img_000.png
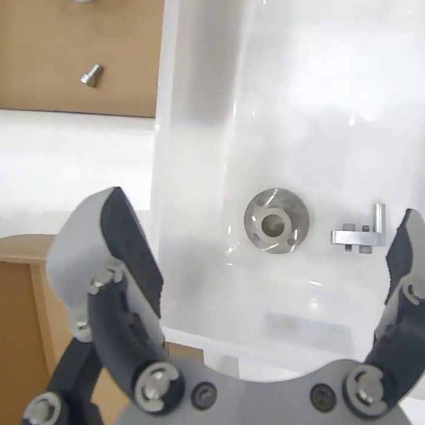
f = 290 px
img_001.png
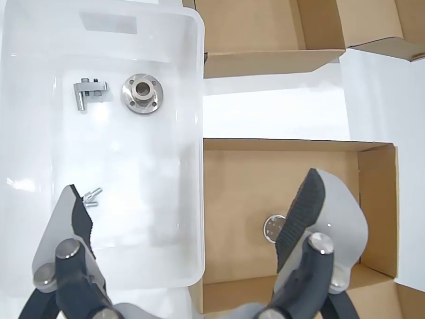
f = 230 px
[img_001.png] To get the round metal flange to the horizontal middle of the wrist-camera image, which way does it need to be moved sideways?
right
